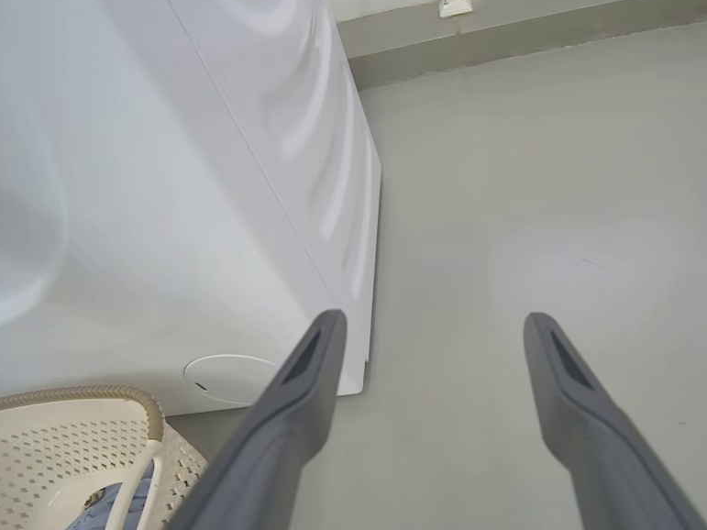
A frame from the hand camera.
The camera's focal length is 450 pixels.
**How big is the depth gap between pixel (524, 54) and pixel (238, 481)?
1: 88.9 centimeters 2: 923.1 centimeters 3: 423.1 centimeters 4: 193.9 centimeters**
1

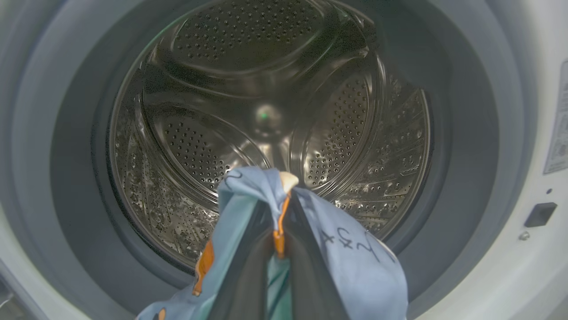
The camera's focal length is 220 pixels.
**How big is the depth gap between pixel (95, 240) and pixel (41, 111)?
1: 2.5 centimeters 2: 6.8 centimeters 3: 4.1 centimeters 4: 11.2 centimeters**
2

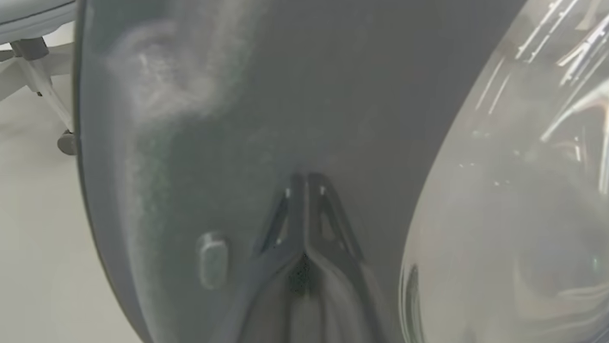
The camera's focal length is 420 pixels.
**How big is the depth gap between pixel (51, 145) and pixel (38, 289)?
1: 11.6 centimeters 2: 34.0 centimeters 3: 19.9 centimeters**
2

